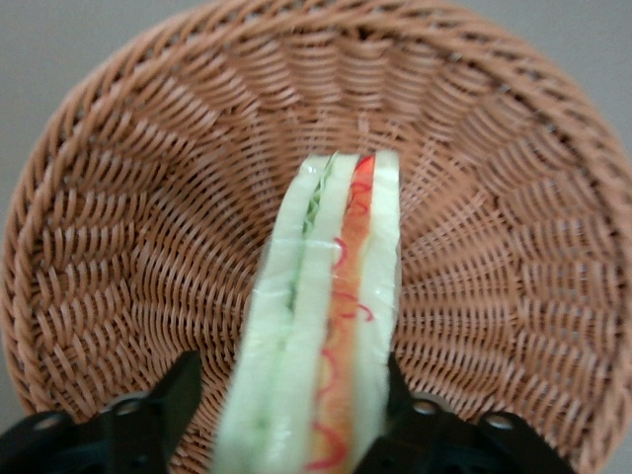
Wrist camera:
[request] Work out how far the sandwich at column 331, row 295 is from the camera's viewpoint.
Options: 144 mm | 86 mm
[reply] 144 mm
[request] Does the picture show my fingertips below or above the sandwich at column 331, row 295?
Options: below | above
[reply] below
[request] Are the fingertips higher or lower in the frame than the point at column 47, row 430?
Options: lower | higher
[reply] higher
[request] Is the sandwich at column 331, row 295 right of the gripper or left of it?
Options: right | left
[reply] right
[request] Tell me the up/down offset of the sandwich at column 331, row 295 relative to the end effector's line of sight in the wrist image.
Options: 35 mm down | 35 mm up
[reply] 35 mm up
